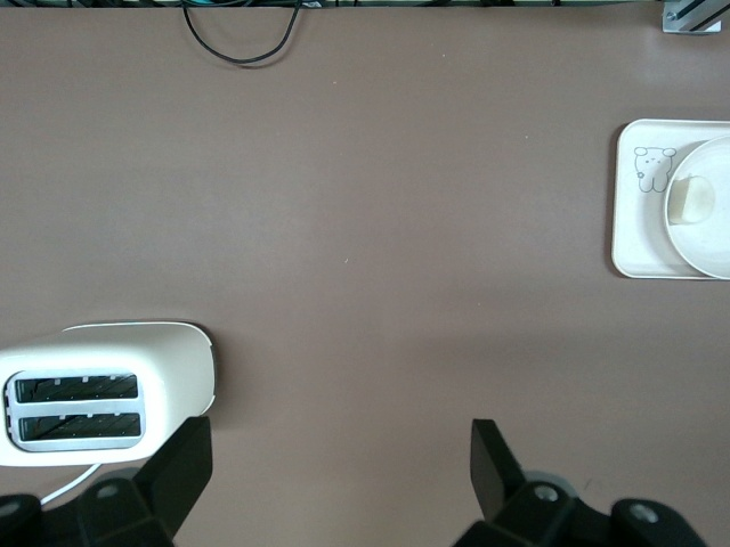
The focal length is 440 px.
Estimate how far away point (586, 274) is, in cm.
62.7
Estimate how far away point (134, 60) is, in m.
0.601
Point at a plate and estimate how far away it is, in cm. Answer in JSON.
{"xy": [708, 235], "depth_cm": 62.3}
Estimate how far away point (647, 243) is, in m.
0.622
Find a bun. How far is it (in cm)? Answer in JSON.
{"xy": [689, 202], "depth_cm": 62.0}
